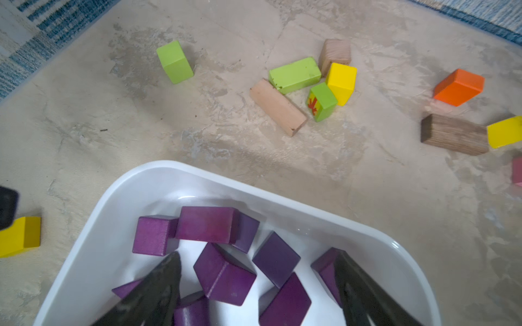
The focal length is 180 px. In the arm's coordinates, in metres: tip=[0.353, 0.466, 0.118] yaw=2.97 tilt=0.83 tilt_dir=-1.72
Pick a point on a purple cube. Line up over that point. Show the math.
Purple cube: at (225, 277)
Where the gripper would land: (260, 254)
Gap right in the image ≈ -0.029 m
Gap up in the image ≈ -0.017 m
Image right, in the arm's axes = (cos(yaw), sin(yaw)) = (cos(2.97), sin(2.97)) = (-0.985, 0.171)
Image up, in the arm's axes = (-sin(yaw), cos(yaw)) = (-0.171, -0.985)
Move = gap right × image right + gap up × image up = -0.029 × (-0.985, 0.171) + (-0.017) × (-0.171, -0.985) = (0.031, 0.012) m
Goal = tip + move = (0.353, 0.466) + (0.031, 0.012) = (0.384, 0.478) m
Distance to move = √(0.031² + 0.012²) = 0.033 m
Lined up before the move (within 0.02 m)? 0.033 ≥ 0.02, so no
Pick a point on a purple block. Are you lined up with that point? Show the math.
Purple block: at (156, 226)
Where the gripper would land: (260, 254)
Gap right in the image ≈ -0.096 m
Gap up in the image ≈ 0.021 m
Image right, in the arm's axes = (cos(yaw), sin(yaw)) = (cos(2.97), sin(2.97)) = (-0.985, 0.171)
Image up, in the arm's axes = (-sin(yaw), cos(yaw)) = (-0.171, -0.985)
Move = gap right × image right + gap up × image up = -0.096 × (-0.985, 0.171) + 0.021 × (-0.171, -0.985) = (0.091, -0.037) m
Goal = tip + move = (0.353, 0.466) + (0.091, -0.037) = (0.444, 0.429) m
Distance to move = √(0.091² + (-0.037)²) = 0.098 m
Lined up (within 0.02 m)? 0.098 ≥ 0.02, so no
